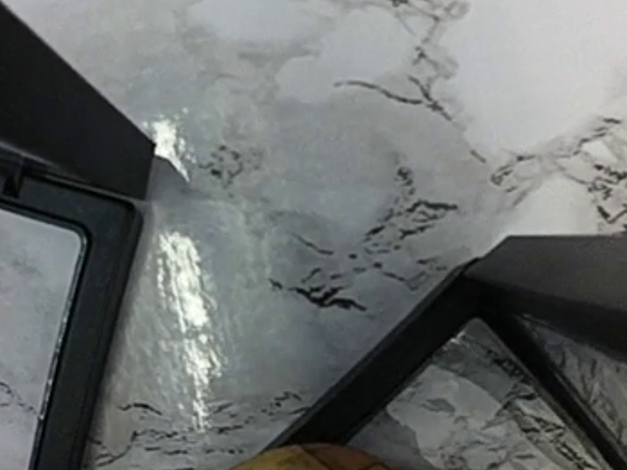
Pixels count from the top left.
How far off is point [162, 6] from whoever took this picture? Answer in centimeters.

11.1 centimeters.

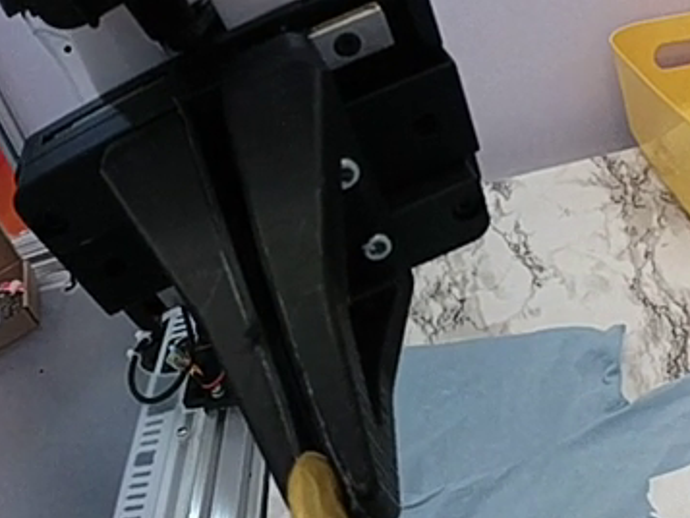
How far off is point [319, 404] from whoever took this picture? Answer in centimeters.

9.6 centimeters.

